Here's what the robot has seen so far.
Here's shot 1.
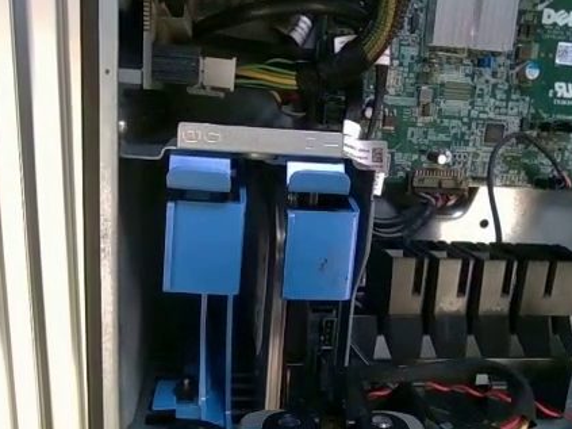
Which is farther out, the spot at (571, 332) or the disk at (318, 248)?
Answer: the spot at (571, 332)
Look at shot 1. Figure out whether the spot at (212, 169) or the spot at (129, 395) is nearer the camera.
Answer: the spot at (212, 169)
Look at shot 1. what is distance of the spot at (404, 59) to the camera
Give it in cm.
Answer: 28.1 cm
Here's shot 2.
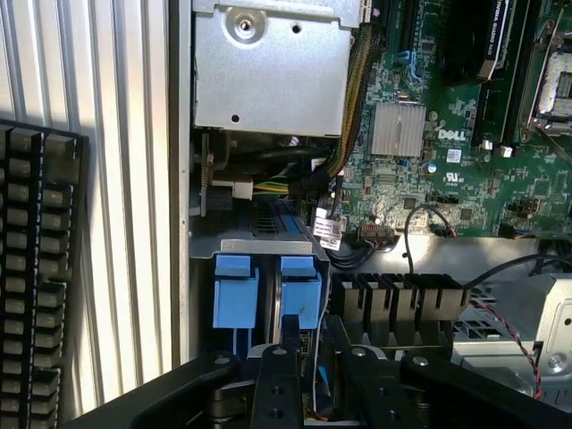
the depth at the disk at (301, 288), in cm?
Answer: 17.8 cm
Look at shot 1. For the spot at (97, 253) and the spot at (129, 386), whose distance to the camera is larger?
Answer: the spot at (129, 386)
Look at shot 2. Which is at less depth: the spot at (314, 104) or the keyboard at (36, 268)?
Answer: the spot at (314, 104)
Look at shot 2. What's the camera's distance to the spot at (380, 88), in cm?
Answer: 29.5 cm
